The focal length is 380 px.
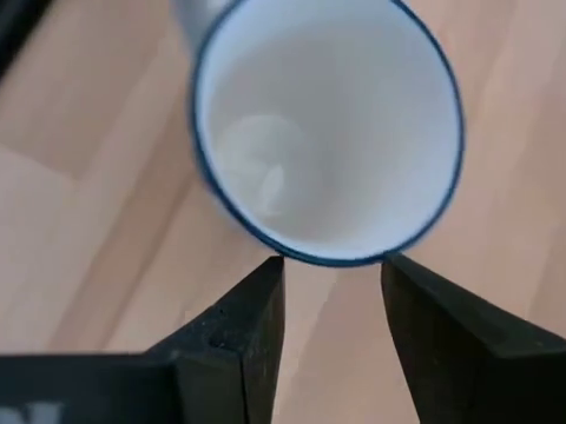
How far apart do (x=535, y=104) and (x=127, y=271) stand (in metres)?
0.285

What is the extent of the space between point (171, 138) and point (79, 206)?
55mm

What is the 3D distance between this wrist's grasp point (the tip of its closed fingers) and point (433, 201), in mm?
39

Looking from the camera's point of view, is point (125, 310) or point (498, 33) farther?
point (498, 33)

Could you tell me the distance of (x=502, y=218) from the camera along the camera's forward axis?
250 mm

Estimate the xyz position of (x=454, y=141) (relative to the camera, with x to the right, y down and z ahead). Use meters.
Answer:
(0.055, -0.022, 0.120)

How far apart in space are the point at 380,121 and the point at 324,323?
12.0cm

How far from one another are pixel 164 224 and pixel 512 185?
0.737ft

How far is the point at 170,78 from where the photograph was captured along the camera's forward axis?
199 millimetres

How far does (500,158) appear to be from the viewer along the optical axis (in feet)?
0.826

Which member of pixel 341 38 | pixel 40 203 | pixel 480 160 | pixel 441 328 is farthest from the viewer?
pixel 480 160

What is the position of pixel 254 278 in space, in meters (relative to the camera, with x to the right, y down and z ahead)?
(-0.007, 0.016, 0.091)

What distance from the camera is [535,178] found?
0.850 ft

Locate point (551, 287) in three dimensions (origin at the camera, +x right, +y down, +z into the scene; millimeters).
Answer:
(187, 53, 257)

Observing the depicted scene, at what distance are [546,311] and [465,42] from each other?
0.192m

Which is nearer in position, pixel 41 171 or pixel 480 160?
pixel 41 171

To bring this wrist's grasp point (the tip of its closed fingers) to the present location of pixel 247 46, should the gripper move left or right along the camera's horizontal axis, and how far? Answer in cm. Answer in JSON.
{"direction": "left", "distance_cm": 2.7}

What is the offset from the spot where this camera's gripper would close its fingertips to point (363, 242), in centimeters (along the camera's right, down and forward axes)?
(1.2, -0.9, 1.6)

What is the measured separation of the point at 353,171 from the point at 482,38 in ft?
0.571

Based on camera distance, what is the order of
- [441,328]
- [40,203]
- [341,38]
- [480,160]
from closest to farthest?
[441,328] < [341,38] < [40,203] < [480,160]

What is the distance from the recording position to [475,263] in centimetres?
24.2

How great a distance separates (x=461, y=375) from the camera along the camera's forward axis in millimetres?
63

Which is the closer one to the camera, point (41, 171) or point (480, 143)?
point (41, 171)

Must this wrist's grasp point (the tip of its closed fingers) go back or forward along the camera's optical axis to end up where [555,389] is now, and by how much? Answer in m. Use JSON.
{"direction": "back", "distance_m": 0.067}

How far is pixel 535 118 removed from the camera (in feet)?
0.859

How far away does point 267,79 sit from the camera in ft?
0.512

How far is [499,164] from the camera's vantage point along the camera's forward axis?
251 millimetres
